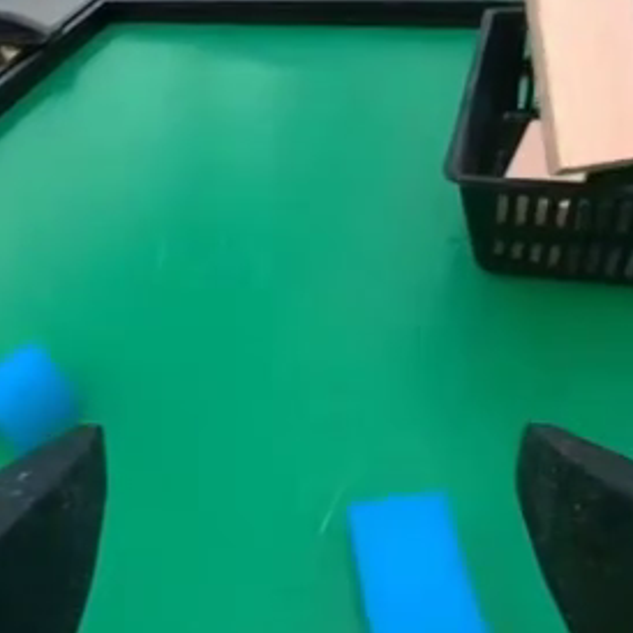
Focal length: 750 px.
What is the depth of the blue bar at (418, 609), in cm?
19.7
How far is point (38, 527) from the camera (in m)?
0.081
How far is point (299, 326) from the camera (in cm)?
30.1
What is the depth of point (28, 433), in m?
0.271
